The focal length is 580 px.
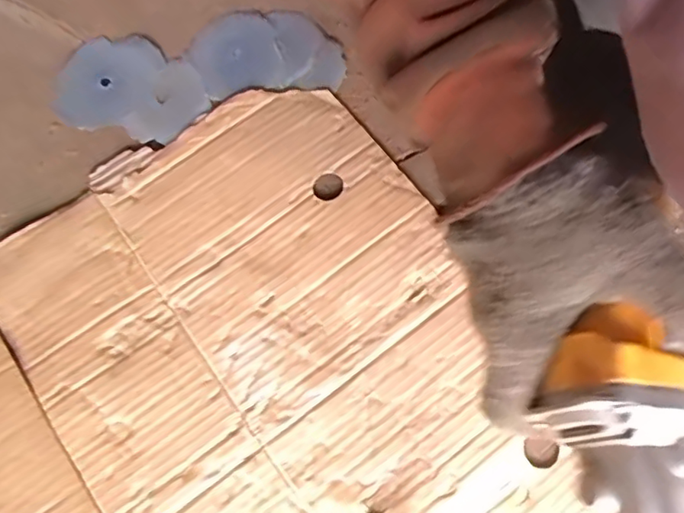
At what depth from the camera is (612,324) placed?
242 mm

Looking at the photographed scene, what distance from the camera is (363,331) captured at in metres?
0.448

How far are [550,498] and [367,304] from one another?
0.192 meters

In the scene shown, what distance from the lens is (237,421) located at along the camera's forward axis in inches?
16.95

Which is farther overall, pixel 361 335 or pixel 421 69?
pixel 361 335

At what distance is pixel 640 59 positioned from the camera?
163 mm

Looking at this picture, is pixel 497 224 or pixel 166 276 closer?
pixel 497 224

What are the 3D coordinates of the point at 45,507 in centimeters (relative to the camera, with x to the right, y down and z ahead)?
(-20.3, 17.2, 41.0)

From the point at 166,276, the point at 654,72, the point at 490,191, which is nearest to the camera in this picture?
the point at 654,72

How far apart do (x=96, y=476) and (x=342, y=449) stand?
6.81 inches

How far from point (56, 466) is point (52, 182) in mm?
229

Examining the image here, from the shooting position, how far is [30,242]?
47.7 centimetres

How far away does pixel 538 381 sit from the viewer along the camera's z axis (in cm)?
25.4

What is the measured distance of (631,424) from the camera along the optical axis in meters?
0.222

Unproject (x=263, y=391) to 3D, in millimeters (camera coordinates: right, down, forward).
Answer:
(-58, 101, 438)

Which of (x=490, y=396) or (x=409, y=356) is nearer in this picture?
(x=490, y=396)

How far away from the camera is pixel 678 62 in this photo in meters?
0.149

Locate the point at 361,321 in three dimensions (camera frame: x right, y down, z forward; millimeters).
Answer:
(15, 50, 450)

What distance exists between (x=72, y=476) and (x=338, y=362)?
7.94 inches

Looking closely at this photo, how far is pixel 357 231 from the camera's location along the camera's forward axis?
471mm

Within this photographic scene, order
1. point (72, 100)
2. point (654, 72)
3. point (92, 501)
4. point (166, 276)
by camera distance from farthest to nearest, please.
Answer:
point (72, 100) > point (166, 276) > point (92, 501) > point (654, 72)

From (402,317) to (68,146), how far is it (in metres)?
0.322

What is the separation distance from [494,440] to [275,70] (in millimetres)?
360
